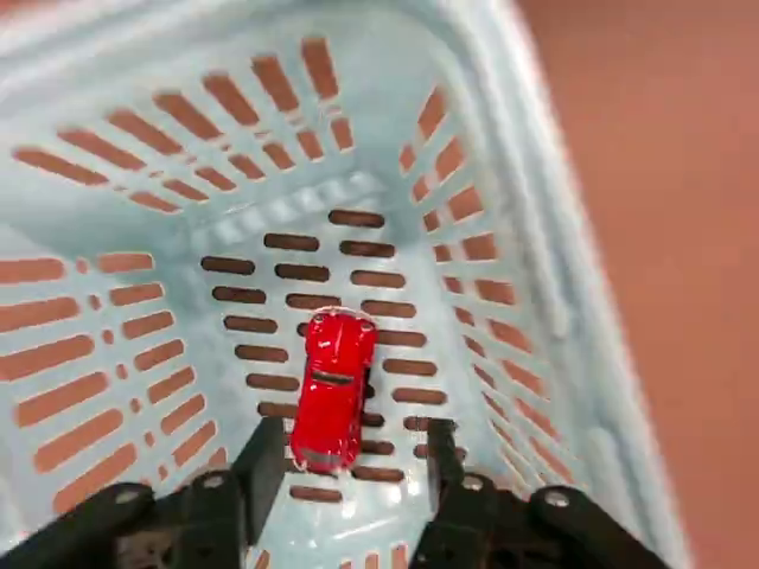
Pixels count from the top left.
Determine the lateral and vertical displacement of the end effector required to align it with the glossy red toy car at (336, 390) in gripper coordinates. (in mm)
21 mm to the left; 25 mm down
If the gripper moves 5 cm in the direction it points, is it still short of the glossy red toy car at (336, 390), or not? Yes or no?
yes
